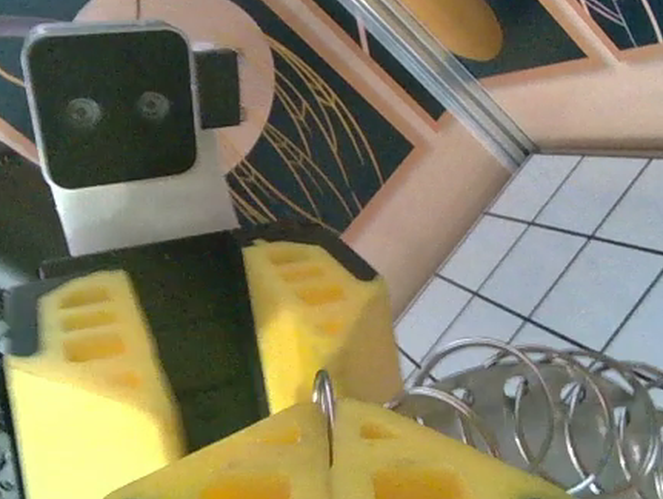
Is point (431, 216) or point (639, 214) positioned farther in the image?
point (431, 216)

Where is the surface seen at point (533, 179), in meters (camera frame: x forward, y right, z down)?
(0.737, 0.244, -0.085)

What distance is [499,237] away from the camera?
2.331 ft

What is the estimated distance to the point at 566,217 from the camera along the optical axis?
0.636m

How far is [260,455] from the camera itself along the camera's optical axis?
0.075 metres

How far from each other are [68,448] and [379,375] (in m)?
0.058

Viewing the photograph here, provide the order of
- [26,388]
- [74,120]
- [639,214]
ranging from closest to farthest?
1. [26,388]
2. [74,120]
3. [639,214]

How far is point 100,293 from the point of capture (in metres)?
0.139

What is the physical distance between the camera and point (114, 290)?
0.140 metres

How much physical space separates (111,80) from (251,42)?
2.005ft

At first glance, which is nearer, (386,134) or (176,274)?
(176,274)

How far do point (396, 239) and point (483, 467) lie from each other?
0.752 metres

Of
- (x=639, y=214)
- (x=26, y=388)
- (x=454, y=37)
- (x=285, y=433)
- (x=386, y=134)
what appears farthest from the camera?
(x=386, y=134)

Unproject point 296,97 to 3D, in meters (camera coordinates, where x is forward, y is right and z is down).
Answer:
(0.755, -0.045, -0.191)

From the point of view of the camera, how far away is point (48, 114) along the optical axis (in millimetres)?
153

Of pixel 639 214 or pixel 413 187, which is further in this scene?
pixel 413 187

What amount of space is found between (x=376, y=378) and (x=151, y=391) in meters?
0.043

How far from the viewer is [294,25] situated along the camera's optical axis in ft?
2.422

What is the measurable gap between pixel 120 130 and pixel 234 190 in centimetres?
59.9

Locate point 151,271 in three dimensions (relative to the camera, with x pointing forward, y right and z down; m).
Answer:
(0.168, -0.050, 0.006)

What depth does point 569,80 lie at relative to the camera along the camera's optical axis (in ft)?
2.050

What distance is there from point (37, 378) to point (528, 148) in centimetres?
79.4

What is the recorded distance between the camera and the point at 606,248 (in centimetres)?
55.7
